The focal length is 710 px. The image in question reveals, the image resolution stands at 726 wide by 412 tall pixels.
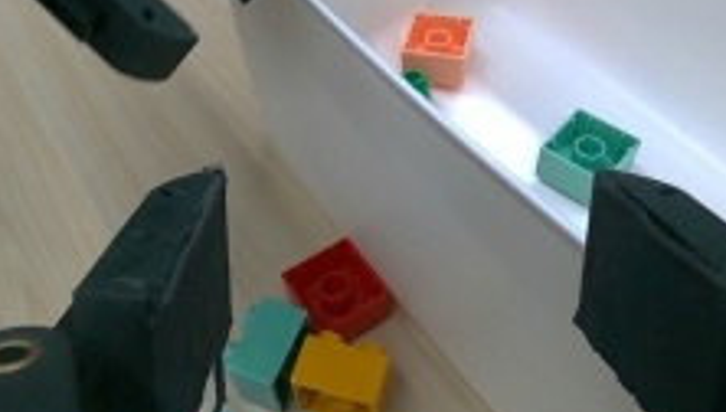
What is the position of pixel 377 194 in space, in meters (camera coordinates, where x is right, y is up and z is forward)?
(0.005, 0.004, 0.234)

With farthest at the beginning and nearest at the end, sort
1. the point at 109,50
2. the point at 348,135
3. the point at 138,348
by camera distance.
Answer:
the point at 348,135, the point at 109,50, the point at 138,348

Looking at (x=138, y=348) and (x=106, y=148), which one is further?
(x=106, y=148)

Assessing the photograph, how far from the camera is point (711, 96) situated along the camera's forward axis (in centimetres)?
31.9

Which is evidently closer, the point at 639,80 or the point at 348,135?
the point at 348,135

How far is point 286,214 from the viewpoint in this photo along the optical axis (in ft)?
1.085

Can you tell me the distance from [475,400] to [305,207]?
0.379 feet

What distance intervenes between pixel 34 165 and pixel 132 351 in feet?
1.060

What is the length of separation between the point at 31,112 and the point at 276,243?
6.47 inches

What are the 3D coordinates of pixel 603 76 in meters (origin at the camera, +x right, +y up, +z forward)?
(0.121, 0.065, 0.358)

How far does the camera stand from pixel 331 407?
0.886 ft

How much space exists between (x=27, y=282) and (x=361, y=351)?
0.161m

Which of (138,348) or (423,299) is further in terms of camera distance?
(423,299)

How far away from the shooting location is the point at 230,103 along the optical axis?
0.373 m

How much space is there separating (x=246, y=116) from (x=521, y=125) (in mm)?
139

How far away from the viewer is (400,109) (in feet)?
0.584

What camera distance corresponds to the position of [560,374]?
7.53 inches

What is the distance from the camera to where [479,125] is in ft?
1.149

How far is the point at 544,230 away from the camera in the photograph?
0.147 meters

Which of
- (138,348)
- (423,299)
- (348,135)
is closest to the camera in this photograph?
(138,348)

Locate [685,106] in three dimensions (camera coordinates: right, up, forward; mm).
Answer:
(149, 47, 331)

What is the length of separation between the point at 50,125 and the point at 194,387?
0.332m

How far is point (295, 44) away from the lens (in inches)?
8.72
